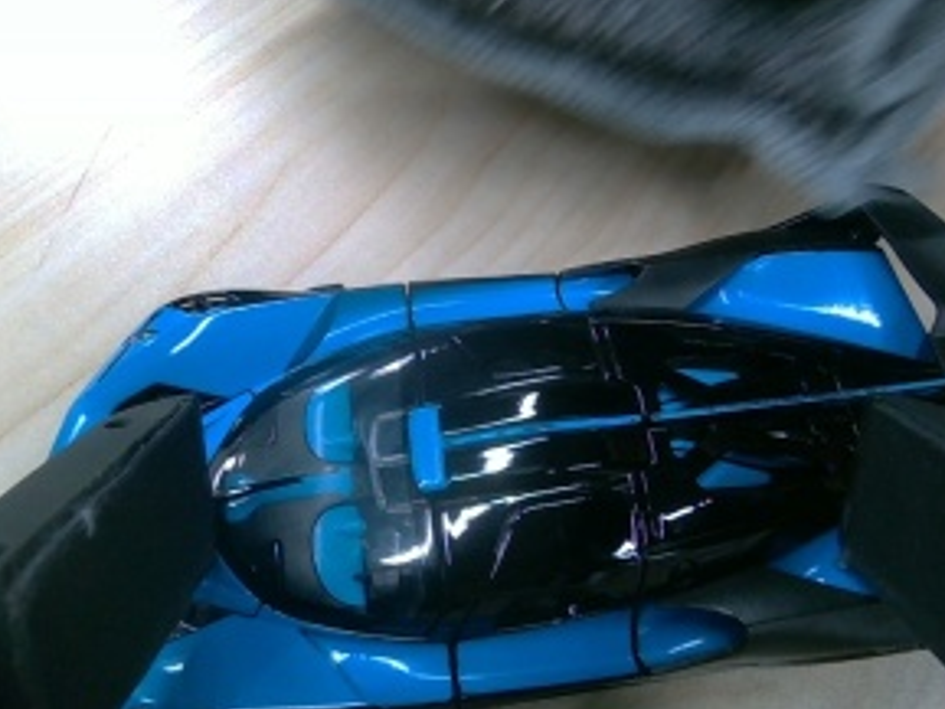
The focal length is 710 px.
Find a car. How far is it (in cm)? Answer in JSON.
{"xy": [531, 459], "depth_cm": 9.2}
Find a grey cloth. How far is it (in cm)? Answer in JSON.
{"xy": [806, 76], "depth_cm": 11.0}
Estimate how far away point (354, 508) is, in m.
0.098
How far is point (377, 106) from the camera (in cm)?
16.1
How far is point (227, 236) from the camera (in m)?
0.146
